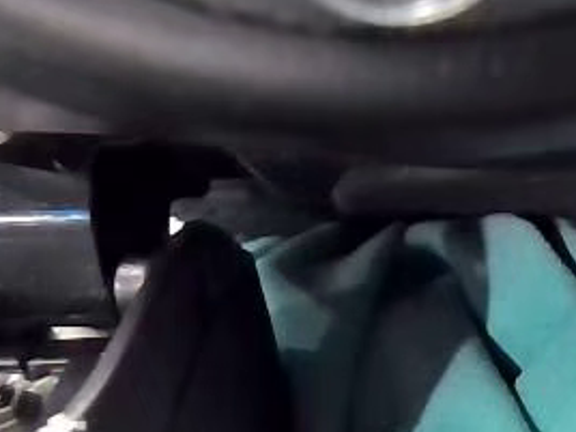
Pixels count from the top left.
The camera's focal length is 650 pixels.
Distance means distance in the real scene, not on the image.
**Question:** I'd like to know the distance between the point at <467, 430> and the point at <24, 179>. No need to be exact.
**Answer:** Measured point to point, the point at <467, 430> and the point at <24, 179> are 5 centimeters apart.

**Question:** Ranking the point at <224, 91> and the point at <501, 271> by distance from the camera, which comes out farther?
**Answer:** Of the point at <224, 91> and the point at <501, 271>, the one sitting further away is the point at <501, 271>.

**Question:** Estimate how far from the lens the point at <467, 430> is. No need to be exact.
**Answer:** The point at <467, 430> appears at a camera distance of 7 centimeters.

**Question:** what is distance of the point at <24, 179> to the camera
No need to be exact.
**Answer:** The distance from the camera to the point at <24, 179> is 6 centimeters.

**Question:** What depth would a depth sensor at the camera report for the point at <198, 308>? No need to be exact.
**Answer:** The distance between the lens and the point at <198, 308> is 6 centimeters.

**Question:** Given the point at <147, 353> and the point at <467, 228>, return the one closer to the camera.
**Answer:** In the comparison between the point at <147, 353> and the point at <467, 228>, the closer to the camera is the point at <147, 353>.

